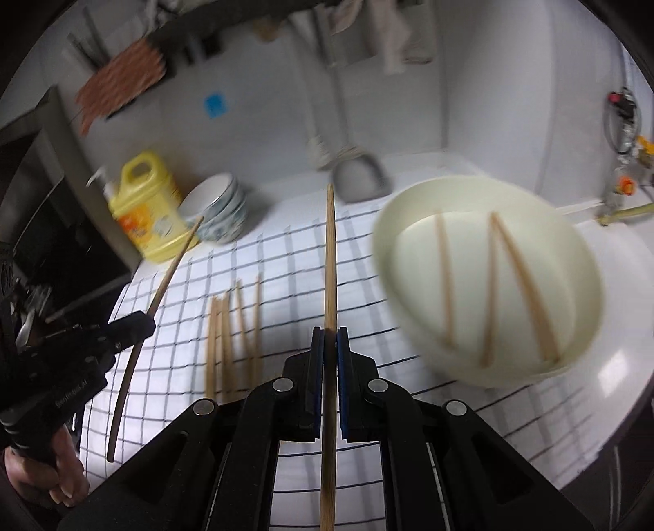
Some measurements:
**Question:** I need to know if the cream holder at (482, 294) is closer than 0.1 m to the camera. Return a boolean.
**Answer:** false

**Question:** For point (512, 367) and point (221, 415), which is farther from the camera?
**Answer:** point (512, 367)

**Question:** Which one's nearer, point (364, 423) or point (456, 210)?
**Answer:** point (364, 423)

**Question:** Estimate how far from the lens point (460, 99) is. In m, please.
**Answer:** 0.334 m

